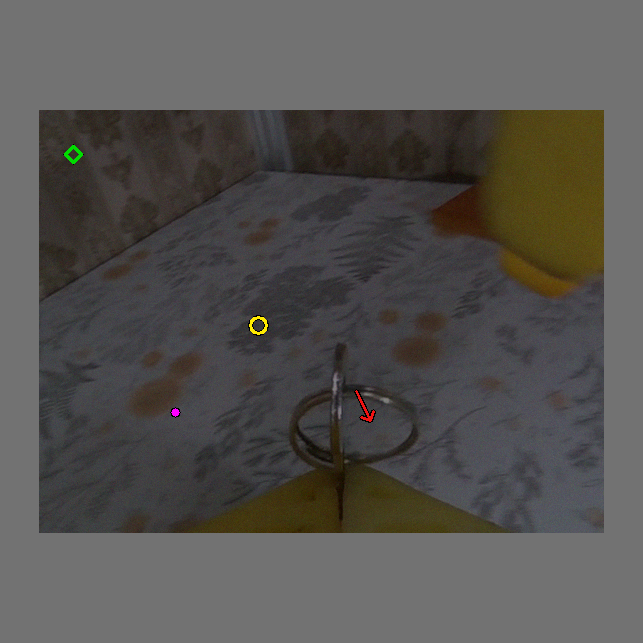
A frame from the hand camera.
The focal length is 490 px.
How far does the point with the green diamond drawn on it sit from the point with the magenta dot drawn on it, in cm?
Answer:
39.3 cm
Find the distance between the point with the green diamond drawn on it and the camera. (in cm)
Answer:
59.5 cm
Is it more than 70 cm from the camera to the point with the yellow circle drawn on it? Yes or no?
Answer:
no
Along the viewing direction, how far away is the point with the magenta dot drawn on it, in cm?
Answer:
38.9 cm
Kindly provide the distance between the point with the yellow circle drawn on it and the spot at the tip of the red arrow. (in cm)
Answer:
16.8 cm
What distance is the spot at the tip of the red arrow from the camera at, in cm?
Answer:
35.0 cm
